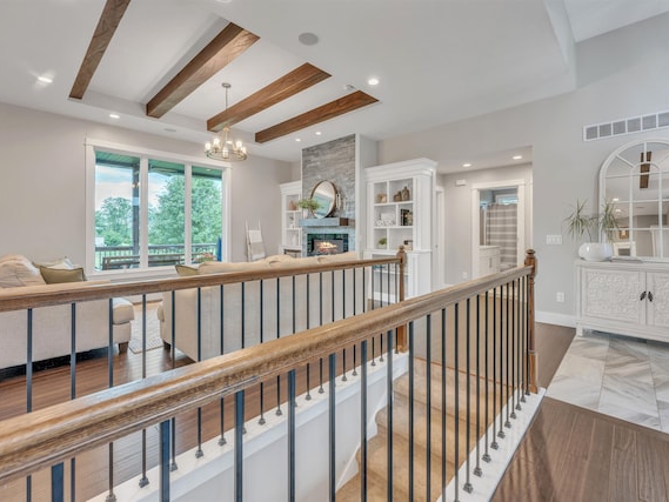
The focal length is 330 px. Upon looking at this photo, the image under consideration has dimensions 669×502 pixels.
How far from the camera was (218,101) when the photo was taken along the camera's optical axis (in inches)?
192

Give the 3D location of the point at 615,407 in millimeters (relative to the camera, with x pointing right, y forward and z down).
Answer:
(1857, 2120, 1030)

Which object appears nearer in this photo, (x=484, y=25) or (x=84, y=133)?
(x=484, y=25)

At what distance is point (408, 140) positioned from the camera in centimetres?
546

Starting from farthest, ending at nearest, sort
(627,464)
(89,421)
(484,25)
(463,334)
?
(463,334), (484,25), (627,464), (89,421)

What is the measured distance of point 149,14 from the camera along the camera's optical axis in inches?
119

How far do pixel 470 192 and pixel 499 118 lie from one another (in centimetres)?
201

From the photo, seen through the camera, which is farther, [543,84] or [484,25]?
[543,84]

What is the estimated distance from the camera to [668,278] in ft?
9.73

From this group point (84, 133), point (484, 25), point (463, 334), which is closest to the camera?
point (484, 25)

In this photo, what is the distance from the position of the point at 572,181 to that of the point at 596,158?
0.33m

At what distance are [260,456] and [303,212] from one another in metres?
5.37

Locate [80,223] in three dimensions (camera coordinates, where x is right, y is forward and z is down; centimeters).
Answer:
(-376, 506, -40)

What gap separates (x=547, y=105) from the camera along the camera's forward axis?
4.01 meters

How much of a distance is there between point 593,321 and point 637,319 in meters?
0.36

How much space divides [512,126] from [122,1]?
434 cm

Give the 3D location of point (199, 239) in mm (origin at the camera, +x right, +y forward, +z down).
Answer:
(-2556, 6401, -226)

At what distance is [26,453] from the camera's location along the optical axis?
43 cm

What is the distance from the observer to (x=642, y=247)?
3432 mm

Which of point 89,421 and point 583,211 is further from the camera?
point 583,211

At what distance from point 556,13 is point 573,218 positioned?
2.16 meters

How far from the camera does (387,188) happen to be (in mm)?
5588

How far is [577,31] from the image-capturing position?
3.63 metres
